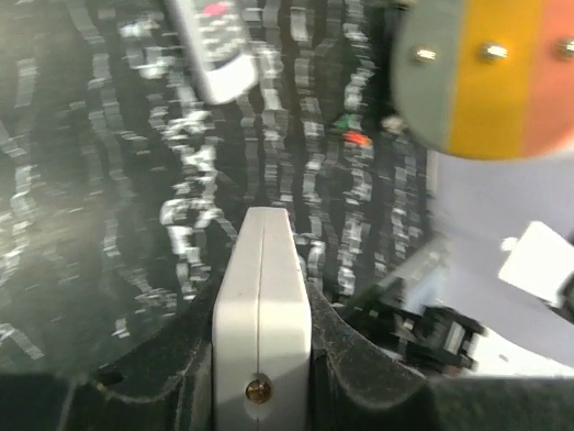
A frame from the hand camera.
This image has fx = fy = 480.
Query: Report the depth value at the surface at x=225, y=129. Use centimetres. Just the number.
Result: 41.1
Query: I'd like the distance from the camera to the surface at x=448, y=63. Use centimetres. Just the number.
Result: 55.3
Query: How far from the camera would you say the surface at x=34, y=52 is in centimetres? Just the number.
Result: 27.7
Query: Tell me which of the surface at x=295, y=180 and the surface at x=556, y=199 is more distant from the lens.
Result: surface at x=556, y=199
Query: From where this photo was taken, how far away is the surface at x=75, y=30 in centimetres? Just the number.
Result: 29.5
Query: I'd like the distance from the camera to the surface at x=166, y=384. Use centimetres. Just the number.
Result: 7.2
Query: Quick check: how far is the surface at x=225, y=129 from the surface at x=448, y=63 in centimetres? Just the number.
Result: 29.4
